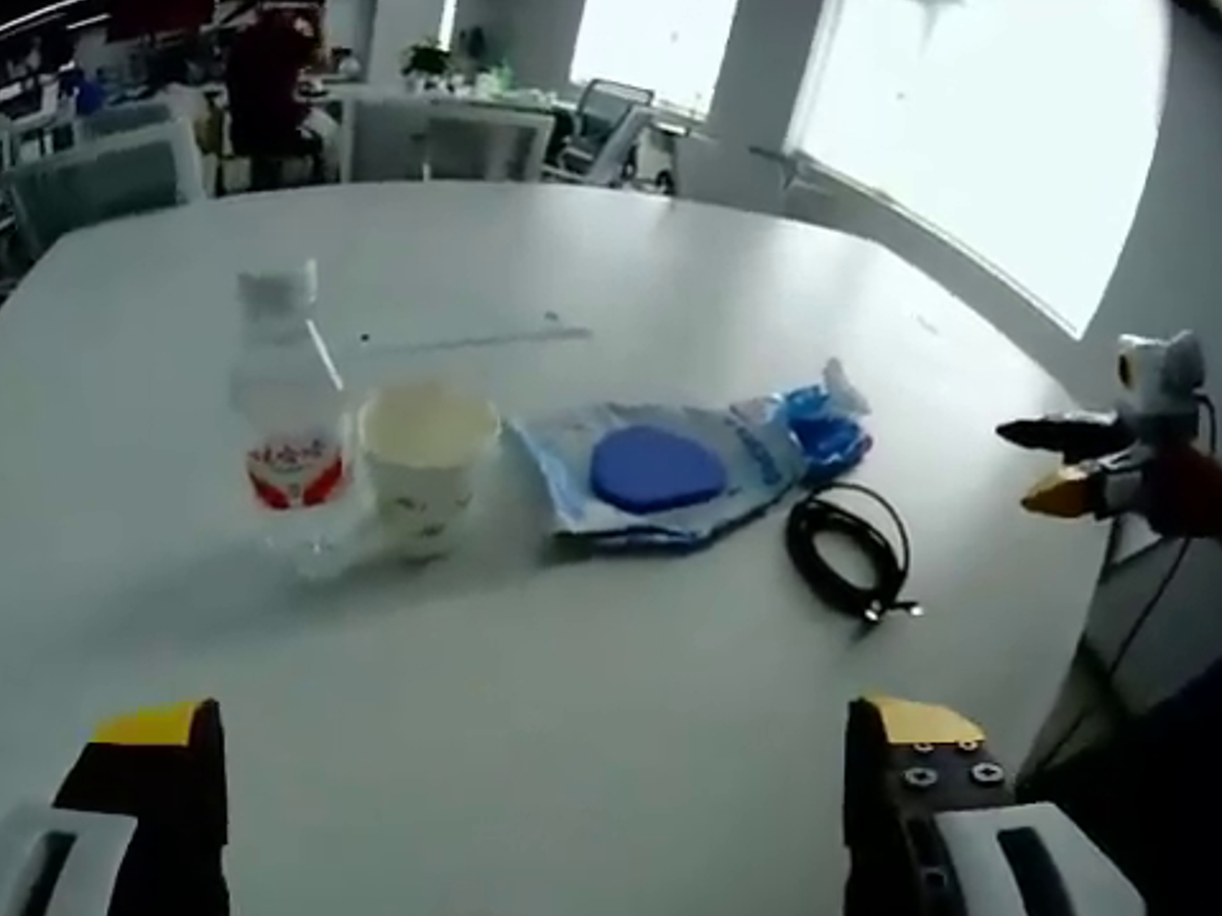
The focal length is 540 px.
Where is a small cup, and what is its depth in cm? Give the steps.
Pixel: (429, 435)
Endpoints: (387, 529), (443, 387)
Apparent size = √((443 − 387)² + (529 − 387)²) = 153 px
Real size ≈ 8.4 cm
Distance from the camera = focal length × real size ÷ apparent size = 540 × 8.4 ÷ 153 = 29.6 cm
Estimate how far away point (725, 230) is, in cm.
84.5
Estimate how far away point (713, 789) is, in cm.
22.6
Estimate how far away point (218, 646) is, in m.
0.238
